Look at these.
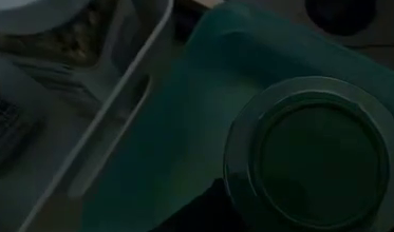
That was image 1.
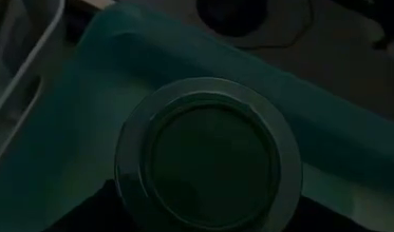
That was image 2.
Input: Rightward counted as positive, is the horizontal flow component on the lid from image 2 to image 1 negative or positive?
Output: positive
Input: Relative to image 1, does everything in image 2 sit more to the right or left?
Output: left
